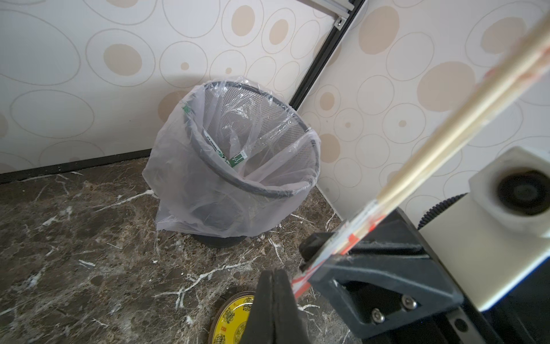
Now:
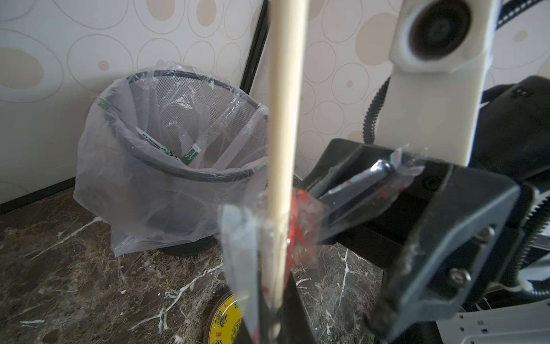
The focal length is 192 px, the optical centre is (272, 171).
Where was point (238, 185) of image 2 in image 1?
[276, 202]
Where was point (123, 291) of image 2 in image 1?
[155, 261]
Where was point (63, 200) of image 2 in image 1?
[127, 169]
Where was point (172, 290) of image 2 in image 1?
[193, 274]
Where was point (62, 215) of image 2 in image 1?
[123, 181]
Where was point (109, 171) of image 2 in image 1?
[176, 162]
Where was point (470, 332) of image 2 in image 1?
out of view
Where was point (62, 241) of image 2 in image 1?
[119, 203]
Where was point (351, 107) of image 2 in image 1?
[399, 147]
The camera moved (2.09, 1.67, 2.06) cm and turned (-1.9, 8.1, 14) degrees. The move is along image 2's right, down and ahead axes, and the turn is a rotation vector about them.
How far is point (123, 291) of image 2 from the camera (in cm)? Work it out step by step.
Match in image 1: (155, 261)
Lens distortion: small, but non-square pixels can throw off triangulation
Depth by eye ≈ 33.2 cm
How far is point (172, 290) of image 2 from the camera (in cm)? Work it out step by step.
Match in image 1: (193, 274)
Lens distortion: small, but non-square pixels can throw off triangulation
Depth by eye ≈ 35.9 cm
